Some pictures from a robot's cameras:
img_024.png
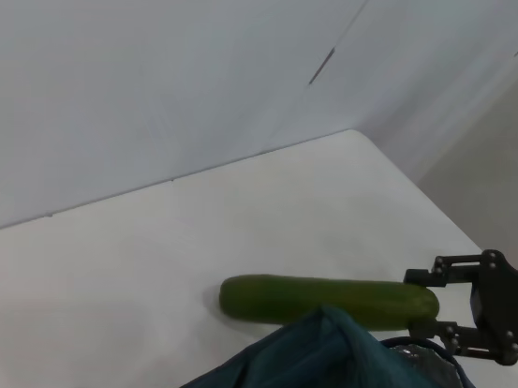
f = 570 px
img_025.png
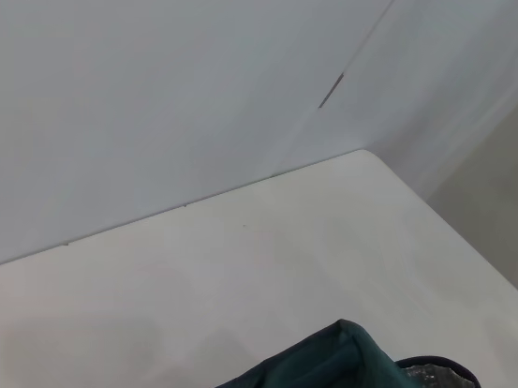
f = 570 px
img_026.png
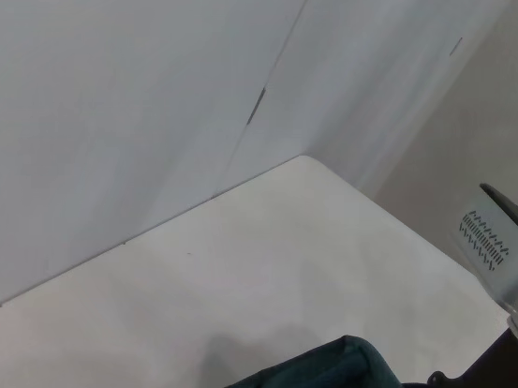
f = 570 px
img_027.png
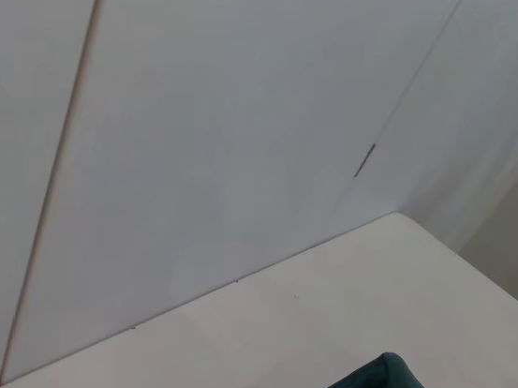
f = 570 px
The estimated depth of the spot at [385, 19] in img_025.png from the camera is 21 inches.
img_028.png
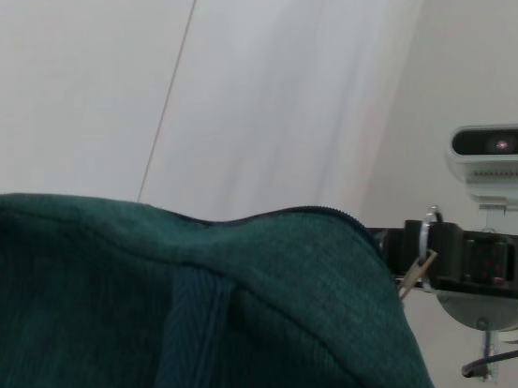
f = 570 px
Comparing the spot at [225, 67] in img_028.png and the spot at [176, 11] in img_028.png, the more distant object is the spot at [225, 67] in img_028.png.
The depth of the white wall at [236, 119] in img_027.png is 15 inches.
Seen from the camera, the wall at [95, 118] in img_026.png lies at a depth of 15 inches.
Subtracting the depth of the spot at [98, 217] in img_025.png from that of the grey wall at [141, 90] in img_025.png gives -4 inches.
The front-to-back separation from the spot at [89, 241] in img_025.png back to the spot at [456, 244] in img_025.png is 12 inches.
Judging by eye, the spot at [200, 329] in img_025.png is 18 inches from the camera.
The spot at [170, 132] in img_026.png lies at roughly 19 inches from the camera.
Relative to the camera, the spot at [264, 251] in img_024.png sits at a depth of 22 inches.
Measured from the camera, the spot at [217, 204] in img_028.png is 33 inches away.
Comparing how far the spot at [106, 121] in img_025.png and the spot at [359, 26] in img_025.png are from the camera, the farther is the spot at [359, 26] in img_025.png.
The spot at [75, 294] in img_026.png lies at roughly 19 inches from the camera.
